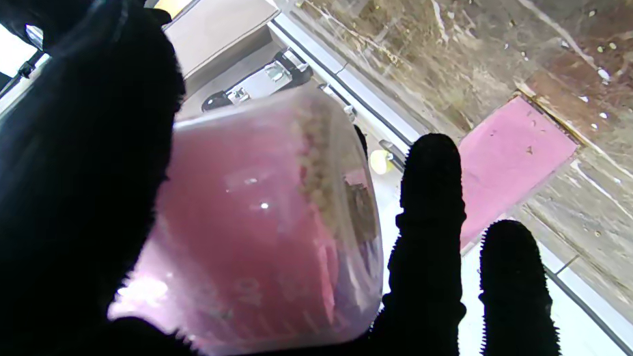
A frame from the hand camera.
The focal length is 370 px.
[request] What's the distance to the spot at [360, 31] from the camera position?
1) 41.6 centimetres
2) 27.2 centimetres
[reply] 1
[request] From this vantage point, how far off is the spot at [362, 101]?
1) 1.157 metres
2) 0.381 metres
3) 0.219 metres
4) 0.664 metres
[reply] 4
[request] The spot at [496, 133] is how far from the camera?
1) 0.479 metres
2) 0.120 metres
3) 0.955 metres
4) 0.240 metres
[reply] 4
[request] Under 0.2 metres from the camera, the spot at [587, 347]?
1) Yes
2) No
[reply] 2
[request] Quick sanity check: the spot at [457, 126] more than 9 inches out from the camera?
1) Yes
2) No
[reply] 1
